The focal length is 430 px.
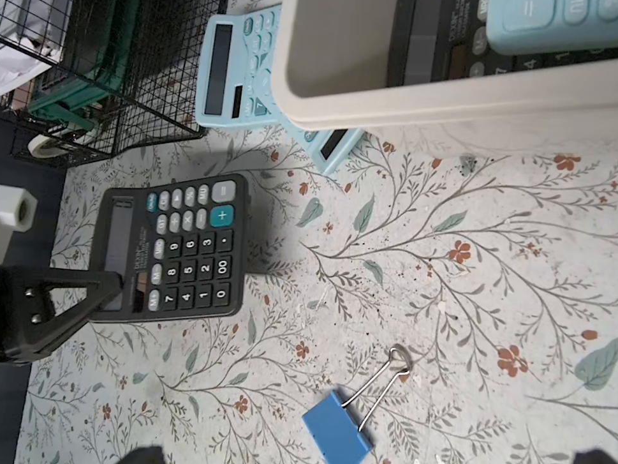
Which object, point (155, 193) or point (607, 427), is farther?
point (155, 193)

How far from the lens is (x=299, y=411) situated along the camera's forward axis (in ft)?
1.24

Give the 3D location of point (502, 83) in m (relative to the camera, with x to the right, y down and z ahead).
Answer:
(0.071, -0.050, 0.147)

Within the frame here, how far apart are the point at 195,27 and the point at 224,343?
38.6 cm

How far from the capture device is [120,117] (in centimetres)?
69.3

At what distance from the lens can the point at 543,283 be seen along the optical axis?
259 millimetres

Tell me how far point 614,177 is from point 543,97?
0.486 feet

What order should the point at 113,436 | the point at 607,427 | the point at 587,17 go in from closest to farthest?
the point at 587,17 < the point at 607,427 < the point at 113,436

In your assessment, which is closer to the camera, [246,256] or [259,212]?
[246,256]

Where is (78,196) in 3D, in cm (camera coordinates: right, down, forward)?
(-36.2, -5.3, 75.2)

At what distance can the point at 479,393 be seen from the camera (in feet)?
0.91

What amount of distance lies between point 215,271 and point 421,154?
197 millimetres

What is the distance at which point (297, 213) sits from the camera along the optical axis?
1.370ft

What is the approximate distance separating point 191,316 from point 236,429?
0.392 ft

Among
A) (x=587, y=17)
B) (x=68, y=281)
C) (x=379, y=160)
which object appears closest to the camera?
(x=587, y=17)

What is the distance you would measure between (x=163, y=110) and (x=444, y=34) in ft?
1.47

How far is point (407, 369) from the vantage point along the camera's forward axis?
313 mm

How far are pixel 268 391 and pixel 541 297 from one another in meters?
0.26

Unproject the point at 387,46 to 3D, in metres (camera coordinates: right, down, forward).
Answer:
(0.055, -0.119, 0.289)

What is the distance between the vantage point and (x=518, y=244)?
0.897 ft

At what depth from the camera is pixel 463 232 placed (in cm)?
30.1

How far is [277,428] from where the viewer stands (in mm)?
392
